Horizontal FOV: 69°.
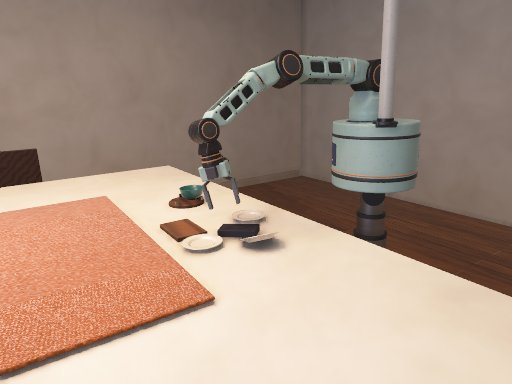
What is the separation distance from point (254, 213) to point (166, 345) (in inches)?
28.80

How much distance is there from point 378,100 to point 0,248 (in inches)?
53.50

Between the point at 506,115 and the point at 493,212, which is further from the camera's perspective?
the point at 493,212

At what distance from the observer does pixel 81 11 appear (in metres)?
3.571

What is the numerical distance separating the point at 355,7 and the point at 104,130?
3.109 m

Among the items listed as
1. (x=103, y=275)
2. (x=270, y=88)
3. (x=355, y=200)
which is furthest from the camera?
(x=270, y=88)

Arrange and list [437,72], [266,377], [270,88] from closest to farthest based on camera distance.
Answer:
1. [266,377]
2. [437,72]
3. [270,88]

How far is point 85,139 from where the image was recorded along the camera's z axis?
3.811m

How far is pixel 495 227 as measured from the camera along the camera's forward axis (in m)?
3.239

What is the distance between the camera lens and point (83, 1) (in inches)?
140.32

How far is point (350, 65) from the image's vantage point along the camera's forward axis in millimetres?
1358

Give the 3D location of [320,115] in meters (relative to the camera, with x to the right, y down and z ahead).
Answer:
(0.868, -1.029, 4.992)

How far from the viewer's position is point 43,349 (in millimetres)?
631

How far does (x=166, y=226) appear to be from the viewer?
1216 mm

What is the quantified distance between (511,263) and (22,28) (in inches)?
173.85

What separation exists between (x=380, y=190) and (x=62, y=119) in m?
3.356

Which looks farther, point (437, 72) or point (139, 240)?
point (437, 72)

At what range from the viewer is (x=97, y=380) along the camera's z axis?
57.7 centimetres

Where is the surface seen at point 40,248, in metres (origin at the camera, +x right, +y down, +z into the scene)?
(-0.619, 0.162, 1.066)

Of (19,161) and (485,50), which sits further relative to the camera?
(485,50)

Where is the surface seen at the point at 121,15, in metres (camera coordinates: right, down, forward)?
(-1.366, -1.793, 3.769)

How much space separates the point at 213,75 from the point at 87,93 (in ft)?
4.724

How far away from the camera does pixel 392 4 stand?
4.086ft
